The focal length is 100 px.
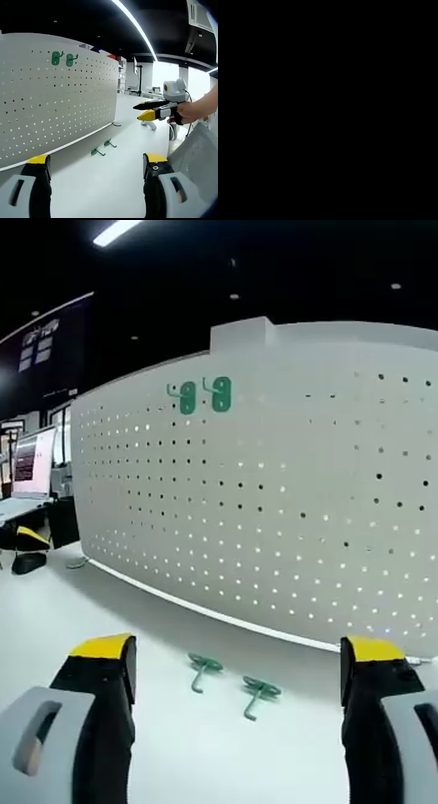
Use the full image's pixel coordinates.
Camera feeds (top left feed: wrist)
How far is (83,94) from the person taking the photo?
35.1 centimetres

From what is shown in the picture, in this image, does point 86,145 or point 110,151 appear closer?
point 110,151

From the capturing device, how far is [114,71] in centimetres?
49.0

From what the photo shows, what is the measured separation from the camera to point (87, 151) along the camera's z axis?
32.4 centimetres

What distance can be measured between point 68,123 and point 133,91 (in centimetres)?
203.7

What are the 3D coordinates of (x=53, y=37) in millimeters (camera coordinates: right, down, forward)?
(-1558, -2164, 1886)

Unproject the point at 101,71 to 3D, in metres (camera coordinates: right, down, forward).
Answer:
(-0.028, -0.171, 0.410)

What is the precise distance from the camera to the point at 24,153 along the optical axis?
0.18 m

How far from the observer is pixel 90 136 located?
0.42 meters

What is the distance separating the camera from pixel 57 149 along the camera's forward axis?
0.30m

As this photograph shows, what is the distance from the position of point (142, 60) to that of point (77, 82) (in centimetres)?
579.7

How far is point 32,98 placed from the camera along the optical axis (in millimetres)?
197

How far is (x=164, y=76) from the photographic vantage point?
15.042ft

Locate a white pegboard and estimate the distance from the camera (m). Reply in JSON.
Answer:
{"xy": [40, 104], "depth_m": 0.221}

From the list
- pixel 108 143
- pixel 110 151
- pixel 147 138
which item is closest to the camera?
pixel 110 151

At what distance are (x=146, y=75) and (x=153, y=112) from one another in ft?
18.42

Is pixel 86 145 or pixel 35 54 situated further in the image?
pixel 86 145

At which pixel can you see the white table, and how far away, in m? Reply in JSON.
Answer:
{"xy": [122, 181], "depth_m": 0.208}

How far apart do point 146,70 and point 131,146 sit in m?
5.65
